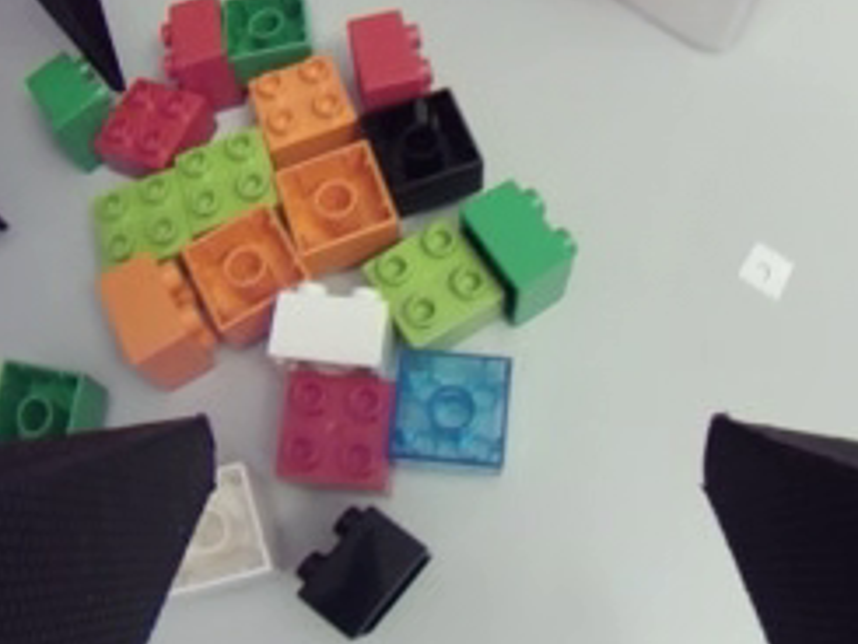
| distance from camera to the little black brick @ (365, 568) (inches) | 7.4 |
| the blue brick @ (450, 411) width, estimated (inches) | 1.3 |
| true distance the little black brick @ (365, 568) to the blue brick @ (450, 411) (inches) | 2.0 |
